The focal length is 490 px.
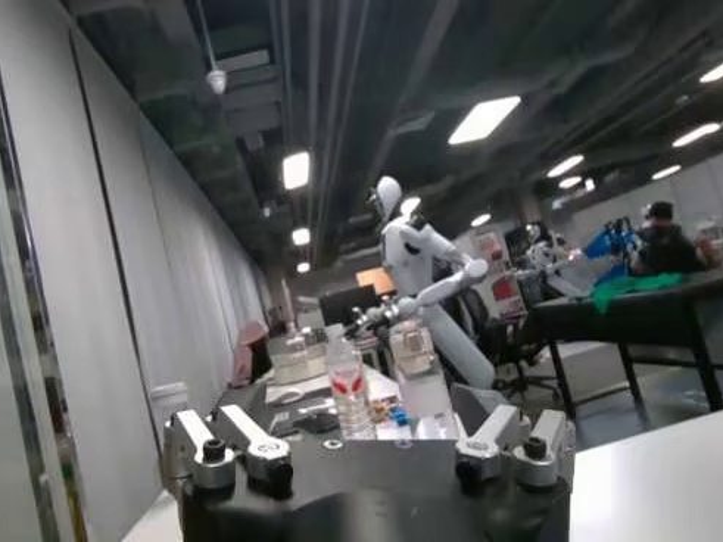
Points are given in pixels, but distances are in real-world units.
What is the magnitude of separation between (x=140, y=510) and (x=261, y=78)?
3517 millimetres

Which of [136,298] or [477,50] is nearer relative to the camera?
[136,298]

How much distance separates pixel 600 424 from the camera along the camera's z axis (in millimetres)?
2973

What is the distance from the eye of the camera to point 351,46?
4.14 m

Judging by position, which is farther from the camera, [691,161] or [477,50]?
[691,161]

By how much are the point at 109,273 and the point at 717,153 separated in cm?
733.4

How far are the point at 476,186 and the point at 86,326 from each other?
248.96 inches

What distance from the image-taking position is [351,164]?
6431 mm

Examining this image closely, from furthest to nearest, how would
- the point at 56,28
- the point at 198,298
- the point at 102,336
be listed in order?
1. the point at 198,298
2. the point at 56,28
3. the point at 102,336

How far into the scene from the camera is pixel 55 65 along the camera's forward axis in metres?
2.71

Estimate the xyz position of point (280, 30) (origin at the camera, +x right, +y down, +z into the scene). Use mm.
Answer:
(-633, -1863, 3743)

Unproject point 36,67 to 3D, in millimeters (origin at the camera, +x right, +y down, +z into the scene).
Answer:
(-1738, -1088, 2472)

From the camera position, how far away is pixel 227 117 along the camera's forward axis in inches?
188.42

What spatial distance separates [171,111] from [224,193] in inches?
76.85

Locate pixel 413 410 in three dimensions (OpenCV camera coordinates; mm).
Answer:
(72, 198, 694)

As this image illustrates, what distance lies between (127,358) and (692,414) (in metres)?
3.17

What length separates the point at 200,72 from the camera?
4.03 meters

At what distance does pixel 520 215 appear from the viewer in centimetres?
745.0

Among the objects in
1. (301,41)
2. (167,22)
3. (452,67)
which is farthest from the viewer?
(452,67)

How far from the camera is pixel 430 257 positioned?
7.351 feet

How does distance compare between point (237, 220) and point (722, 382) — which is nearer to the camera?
point (722, 382)

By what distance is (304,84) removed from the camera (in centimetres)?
452.4

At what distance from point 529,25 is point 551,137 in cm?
260.3
